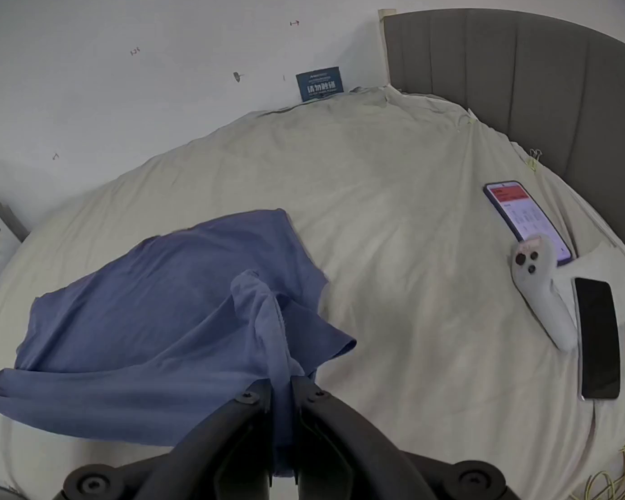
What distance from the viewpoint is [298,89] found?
916 mm

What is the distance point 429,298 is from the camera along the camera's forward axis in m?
0.251

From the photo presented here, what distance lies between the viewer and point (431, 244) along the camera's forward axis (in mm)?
295

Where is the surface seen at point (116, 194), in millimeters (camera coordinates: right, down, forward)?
(-651, -201, 682)

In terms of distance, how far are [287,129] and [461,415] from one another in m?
0.696

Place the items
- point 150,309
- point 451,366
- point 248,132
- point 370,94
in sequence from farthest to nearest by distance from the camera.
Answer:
point 370,94, point 248,132, point 150,309, point 451,366

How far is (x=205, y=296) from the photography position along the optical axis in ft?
0.923

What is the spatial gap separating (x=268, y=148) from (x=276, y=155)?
53 mm

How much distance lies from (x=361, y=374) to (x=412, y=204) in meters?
0.238

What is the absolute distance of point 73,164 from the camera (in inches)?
32.89

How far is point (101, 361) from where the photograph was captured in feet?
0.751

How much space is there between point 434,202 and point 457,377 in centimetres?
23.6

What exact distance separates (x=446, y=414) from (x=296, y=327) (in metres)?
0.159

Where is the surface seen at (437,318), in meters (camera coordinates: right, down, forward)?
(0.128, 0.066, 0.234)

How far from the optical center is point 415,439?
0.542 feet

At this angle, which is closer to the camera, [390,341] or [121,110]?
[390,341]

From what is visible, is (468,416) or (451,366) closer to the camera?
(468,416)

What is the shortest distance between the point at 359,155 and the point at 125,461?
1.906 ft

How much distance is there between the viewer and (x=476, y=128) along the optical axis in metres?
0.438

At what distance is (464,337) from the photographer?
0.215 metres

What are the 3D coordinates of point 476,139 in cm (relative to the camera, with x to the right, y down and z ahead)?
(32.6, -21.9, 41.6)

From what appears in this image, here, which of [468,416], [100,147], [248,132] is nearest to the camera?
[468,416]

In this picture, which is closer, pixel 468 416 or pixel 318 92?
pixel 468 416
